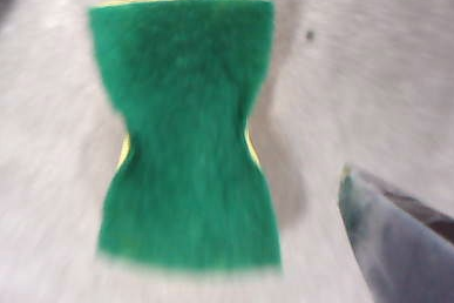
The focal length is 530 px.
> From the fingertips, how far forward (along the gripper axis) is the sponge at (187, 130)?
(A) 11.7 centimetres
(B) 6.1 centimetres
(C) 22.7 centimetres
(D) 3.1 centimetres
B
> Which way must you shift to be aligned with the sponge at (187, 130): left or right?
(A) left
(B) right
B
